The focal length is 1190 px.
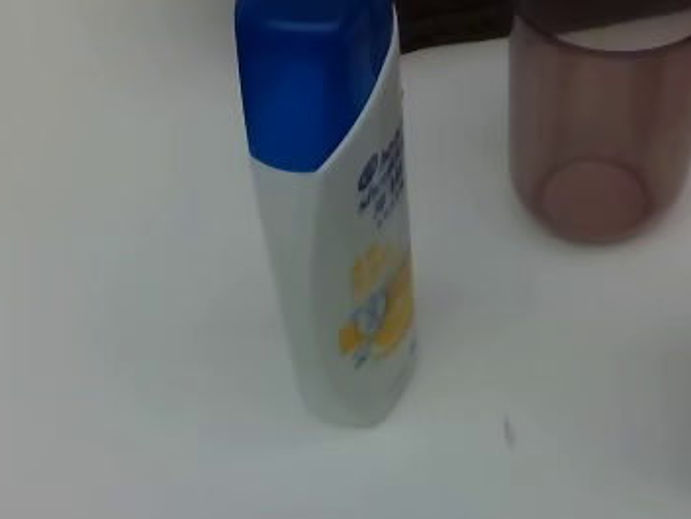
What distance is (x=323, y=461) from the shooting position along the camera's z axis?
41.3cm

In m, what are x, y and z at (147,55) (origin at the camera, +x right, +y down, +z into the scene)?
(-0.090, -0.092, 0.544)

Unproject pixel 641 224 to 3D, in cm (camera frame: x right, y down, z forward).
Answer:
(11.0, -1.3, 44.9)

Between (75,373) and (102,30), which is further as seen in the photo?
(102,30)

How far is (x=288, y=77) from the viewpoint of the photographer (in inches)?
11.86

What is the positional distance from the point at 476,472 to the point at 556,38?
146mm

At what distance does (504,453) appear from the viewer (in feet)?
1.346

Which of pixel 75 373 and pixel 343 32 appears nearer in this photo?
pixel 343 32

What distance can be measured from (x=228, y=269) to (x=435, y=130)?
10.9 cm

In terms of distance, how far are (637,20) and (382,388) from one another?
0.152m

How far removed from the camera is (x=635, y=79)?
1.253 feet

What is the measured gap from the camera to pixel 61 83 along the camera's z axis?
53.7 centimetres

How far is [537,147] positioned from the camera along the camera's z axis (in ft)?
1.393

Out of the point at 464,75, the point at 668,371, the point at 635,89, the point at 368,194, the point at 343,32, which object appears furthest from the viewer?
the point at 464,75

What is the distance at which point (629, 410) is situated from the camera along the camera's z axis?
16.44 inches

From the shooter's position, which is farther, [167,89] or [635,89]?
[167,89]

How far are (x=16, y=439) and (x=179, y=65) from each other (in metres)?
0.195

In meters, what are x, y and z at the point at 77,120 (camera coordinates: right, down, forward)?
(-0.117, -0.060, 0.522)

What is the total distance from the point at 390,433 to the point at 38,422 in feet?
0.421

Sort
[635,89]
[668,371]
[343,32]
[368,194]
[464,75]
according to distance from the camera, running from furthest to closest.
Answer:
[464,75]
[668,371]
[635,89]
[368,194]
[343,32]

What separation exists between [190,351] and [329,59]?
17.7 cm

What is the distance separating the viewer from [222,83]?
1.743 feet

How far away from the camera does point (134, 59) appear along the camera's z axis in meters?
0.544
